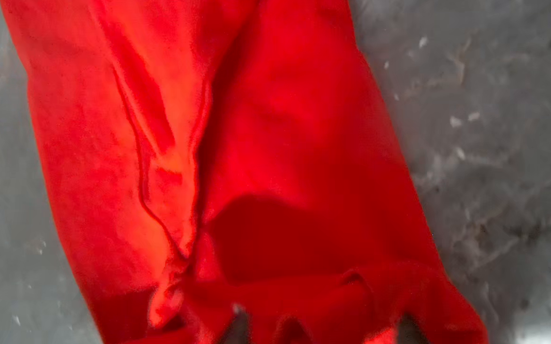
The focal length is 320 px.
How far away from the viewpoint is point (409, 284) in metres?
0.096

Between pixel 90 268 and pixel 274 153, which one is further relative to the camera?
pixel 90 268

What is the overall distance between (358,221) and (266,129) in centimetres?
5.2

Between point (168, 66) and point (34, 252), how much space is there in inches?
11.70

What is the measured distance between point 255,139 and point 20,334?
0.428 metres

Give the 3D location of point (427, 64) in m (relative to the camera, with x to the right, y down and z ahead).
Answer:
(0.052, -0.034, 0.100)

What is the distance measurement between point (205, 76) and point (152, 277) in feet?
0.408

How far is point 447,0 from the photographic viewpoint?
0.092 meters

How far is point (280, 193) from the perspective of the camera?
136 mm

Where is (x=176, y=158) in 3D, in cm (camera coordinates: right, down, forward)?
(-4.8, -0.7, 17.1)

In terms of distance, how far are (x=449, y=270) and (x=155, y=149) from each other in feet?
0.490

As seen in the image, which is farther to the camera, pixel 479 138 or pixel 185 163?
pixel 185 163

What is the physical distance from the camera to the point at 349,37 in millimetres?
113

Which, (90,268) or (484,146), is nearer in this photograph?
(484,146)

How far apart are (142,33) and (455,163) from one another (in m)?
0.144

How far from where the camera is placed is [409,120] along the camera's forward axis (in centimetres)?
10.7

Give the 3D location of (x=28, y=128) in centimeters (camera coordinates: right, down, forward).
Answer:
(-21.3, -3.9, 31.7)

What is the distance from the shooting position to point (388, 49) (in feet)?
0.351

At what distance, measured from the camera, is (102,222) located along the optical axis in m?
0.223

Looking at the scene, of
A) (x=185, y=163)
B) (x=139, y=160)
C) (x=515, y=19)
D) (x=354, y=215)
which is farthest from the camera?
(x=139, y=160)

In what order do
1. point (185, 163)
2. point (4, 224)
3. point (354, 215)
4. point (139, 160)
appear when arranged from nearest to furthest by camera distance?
point (354, 215) → point (185, 163) → point (139, 160) → point (4, 224)

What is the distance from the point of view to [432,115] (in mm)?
102

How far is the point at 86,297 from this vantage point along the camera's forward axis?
237 mm
